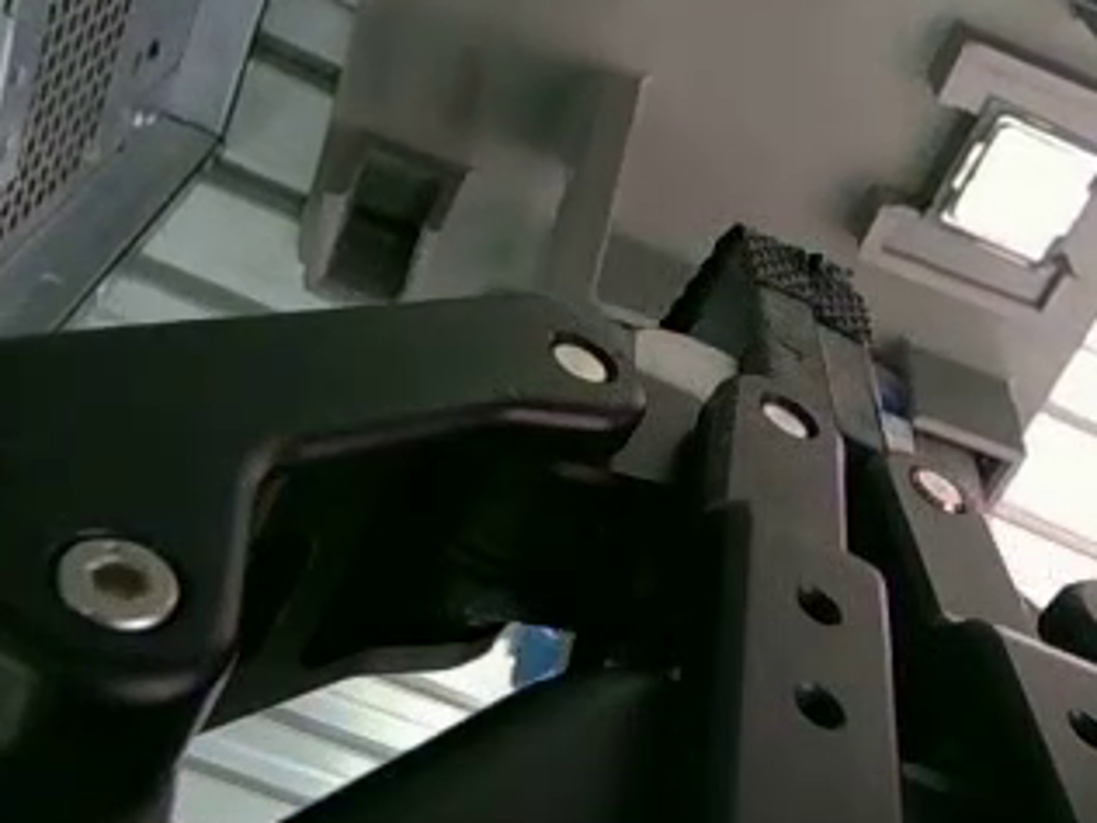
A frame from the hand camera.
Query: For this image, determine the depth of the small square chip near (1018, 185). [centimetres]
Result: 35.5 centimetres
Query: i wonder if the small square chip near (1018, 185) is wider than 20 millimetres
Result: Yes
